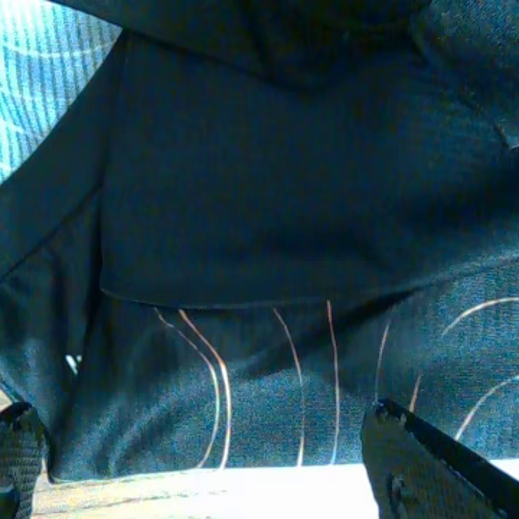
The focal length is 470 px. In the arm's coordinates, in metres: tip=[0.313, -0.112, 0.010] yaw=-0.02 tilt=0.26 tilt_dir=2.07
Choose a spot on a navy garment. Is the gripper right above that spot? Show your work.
Navy garment: at (322, 218)
Going straight down, the gripper lands at: (207, 387)
Error right in the image ≈ 0.023 m
Error up in the image ≈ 0.040 m
Image right, in the arm's axes = (cos(yaw), sin(yaw)) = (cos(-0.02), sin(-0.02)) = (1.000, -0.020)
Image up, in the arm's axes = (-sin(yaw), cos(yaw)) = (0.020, 1.000)
Move = error right · image right + error up · image up = 0.023 · (1.000, -0.020) + 0.040 · (0.020, 1.000) = (0.024, 0.040) m
Target = tip + move = (0.313, -0.112) + (0.024, 0.040) = (0.337, -0.072) m
Length of the move = √(0.024² + 0.040²) = 0.047 m
Lined up (within 0.02 m)? 0.047 ≥ 0.02, so no
